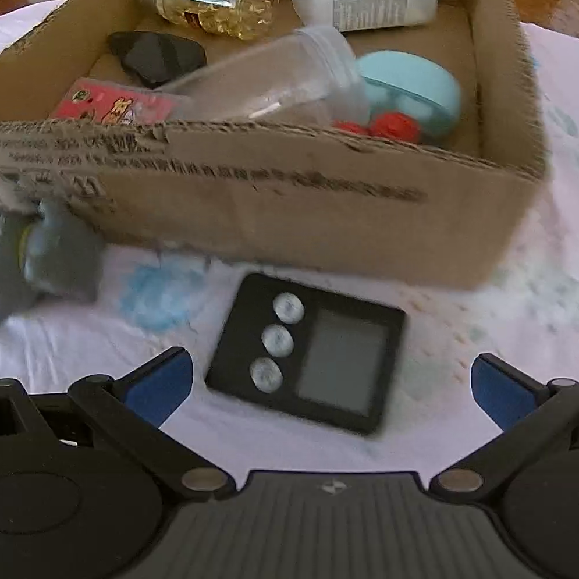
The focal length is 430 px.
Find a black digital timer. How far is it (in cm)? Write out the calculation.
Pixel: (297, 349)
Opposite edges: (223, 329), (393, 374)
Apparent size = √((393 - 223)² + (374 - 329)²) = 176 px
True size ≈ 6.6 cm
Depth = focal length · true size / apparent size = 430 · 6.6 / 176 = 16.1 cm
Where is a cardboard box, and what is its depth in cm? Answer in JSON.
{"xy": [304, 197], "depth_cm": 13.4}
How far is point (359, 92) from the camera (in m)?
0.16
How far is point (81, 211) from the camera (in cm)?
16.8
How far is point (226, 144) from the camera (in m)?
0.12
